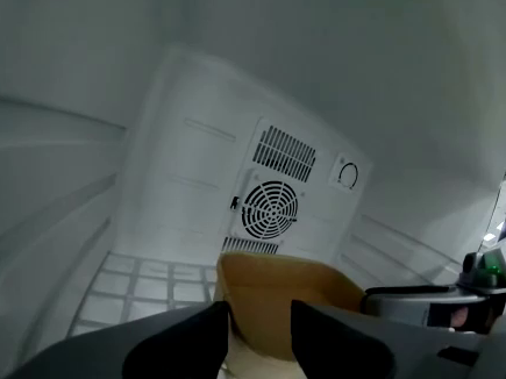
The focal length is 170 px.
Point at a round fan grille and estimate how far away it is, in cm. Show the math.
Location: (269, 209)
Edges: (269, 180), (269, 240)
Size in the image = 240 - 180 = 60 px
Real size: about 8.1 cm
Distance = focal length * real size / size in the image = 170 * 8.1 / 60 = 22.9 cm
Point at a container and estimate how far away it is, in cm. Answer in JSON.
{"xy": [278, 288], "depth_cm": 15.3}
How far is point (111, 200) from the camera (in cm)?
13.0
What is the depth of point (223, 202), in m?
0.205
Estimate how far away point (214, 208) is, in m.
0.203
